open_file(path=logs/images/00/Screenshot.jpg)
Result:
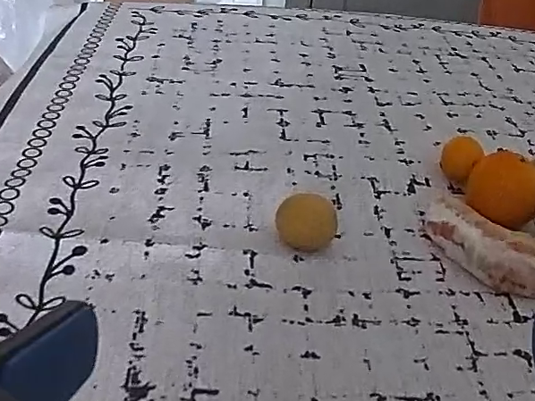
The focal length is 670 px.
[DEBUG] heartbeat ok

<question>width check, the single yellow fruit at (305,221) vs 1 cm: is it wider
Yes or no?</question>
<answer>yes</answer>
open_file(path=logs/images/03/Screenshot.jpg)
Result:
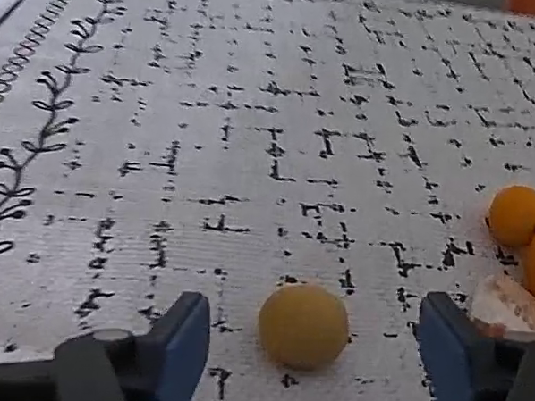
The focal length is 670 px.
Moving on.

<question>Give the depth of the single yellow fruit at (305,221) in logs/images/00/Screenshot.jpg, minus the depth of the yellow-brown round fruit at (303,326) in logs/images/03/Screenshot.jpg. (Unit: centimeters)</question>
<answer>10.1 cm</answer>
